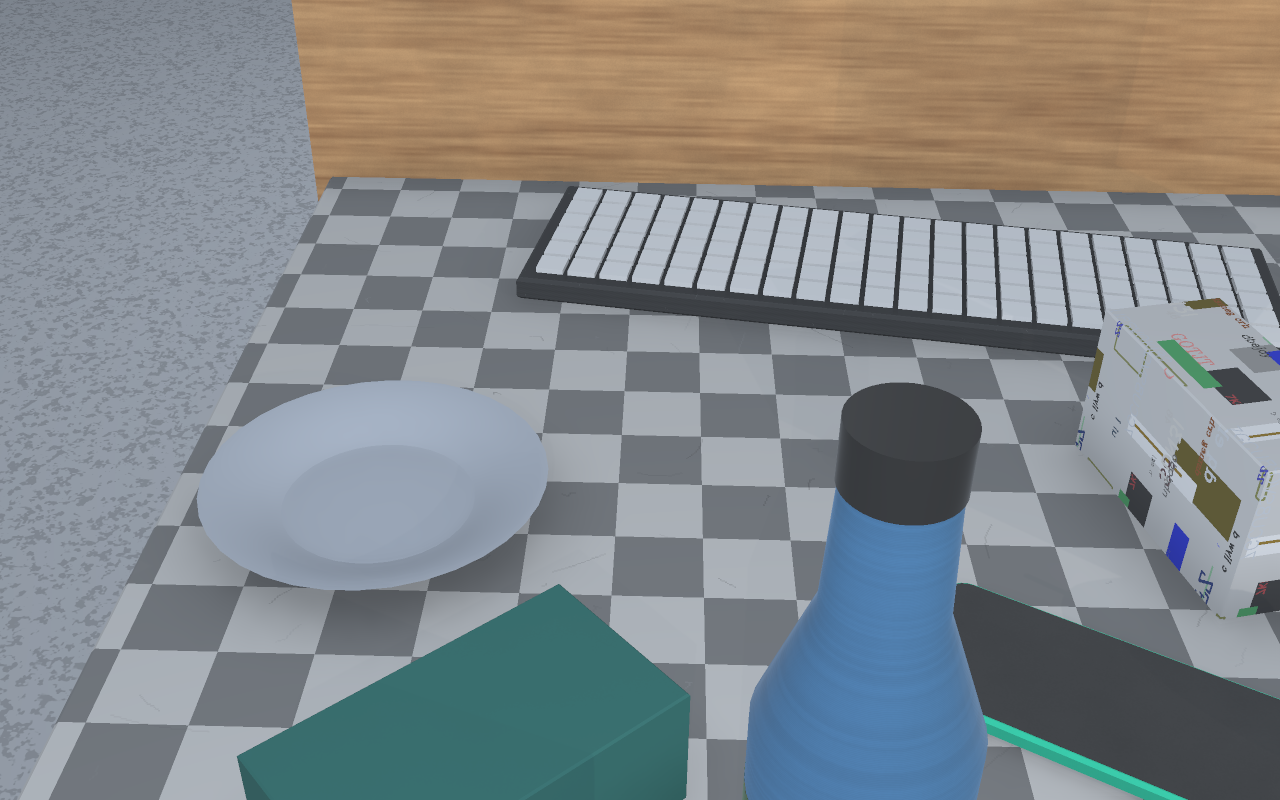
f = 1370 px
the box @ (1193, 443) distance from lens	23.0 inches.
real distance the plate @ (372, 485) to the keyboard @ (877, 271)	12.9 inches.
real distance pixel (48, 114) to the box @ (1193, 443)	108.7 inches.
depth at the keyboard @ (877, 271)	31.5 inches.
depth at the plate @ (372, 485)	25.4 inches.
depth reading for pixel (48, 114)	112.0 inches.
